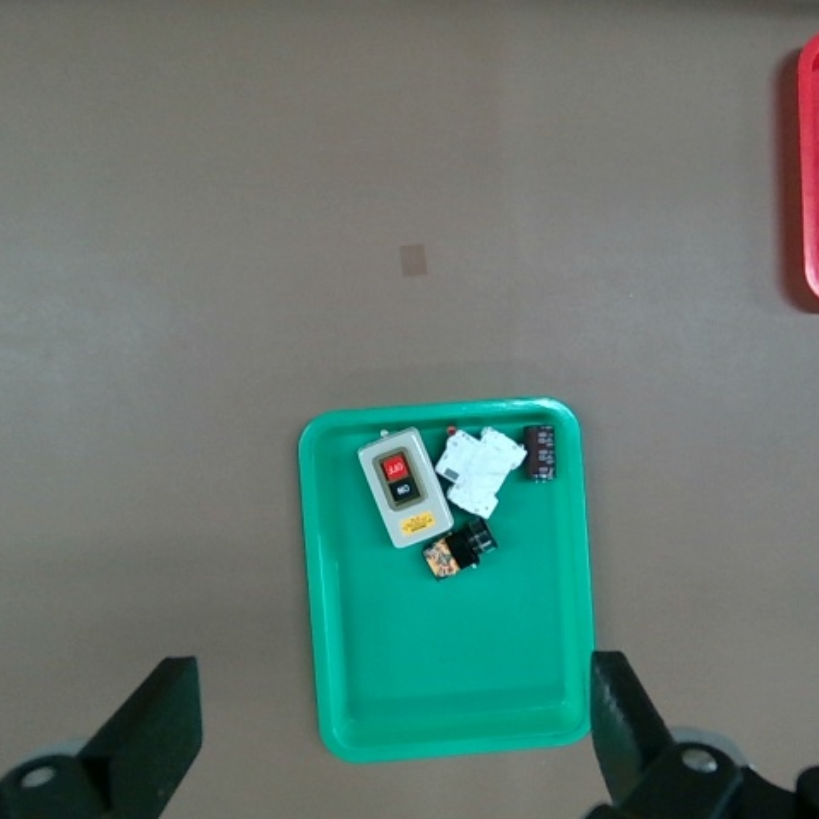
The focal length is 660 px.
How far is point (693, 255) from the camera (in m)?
0.644
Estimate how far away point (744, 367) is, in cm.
64.9
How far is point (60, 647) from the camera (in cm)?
63.4
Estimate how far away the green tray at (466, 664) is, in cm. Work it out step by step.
Physical size ≈ 32.8 cm
Opposite edges: (436, 405), (462, 752)
Size in the image = sqrt((462 - 436)^2 + (752 - 405)^2) = 348 px
Depth = focal length * physical size / size in the image = 660 * 32.8 / 348 = 62.2 cm
